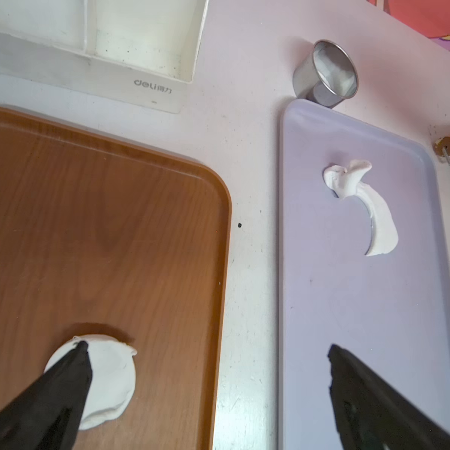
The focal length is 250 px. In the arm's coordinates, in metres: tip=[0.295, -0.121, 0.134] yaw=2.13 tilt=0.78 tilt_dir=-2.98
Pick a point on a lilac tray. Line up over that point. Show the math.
Lilac tray: at (351, 330)
Spot straight below the gripper: (152, 323)
Error right in the picture ~ 0.214 m
Error up in the picture ~ -0.017 m
Picture right, in the arm's axes = (cos(yaw), sin(yaw)) = (cos(2.13), sin(2.13)) = (-0.531, 0.848)
Picture up, in the arm's axes = (-sin(yaw), cos(yaw)) = (-0.848, -0.531)
Move = error right * picture right + error up * picture up = 0.214 * (-0.531, 0.848) + (-0.017) * (-0.848, -0.531) = (-0.099, 0.190) m
Goal = tip + move = (0.295, -0.121) + (-0.099, 0.190) = (0.196, 0.069) m
Distance to move = sqrt((-0.099)**2 + 0.190**2) = 0.214 m
Already lined up (within 0.02 m)? 0.214 >= 0.02, so no
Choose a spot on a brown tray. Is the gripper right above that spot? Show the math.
Brown tray: at (0, 233)
Spot straight below the gripper: (152, 323)
Error right in the picture ~ -0.109 m
Error up in the picture ~ 0.061 m
Picture right, in the arm's axes = (cos(yaw), sin(yaw)) = (cos(2.13), sin(2.13)) = (-0.531, 0.848)
Picture up, in the arm's axes = (-sin(yaw), cos(yaw)) = (-0.848, -0.531)
Move = error right * picture right + error up * picture up = -0.109 * (-0.531, 0.848) + 0.061 * (-0.848, -0.531) = (0.006, -0.125) m
Goal = tip + move = (0.295, -0.121) + (0.006, -0.125) = (0.301, -0.246) m
Distance to move = sqrt(0.006**2 + (-0.125)**2) = 0.125 m
Lined up (within 0.02 m)? 0.125 >= 0.02, so no
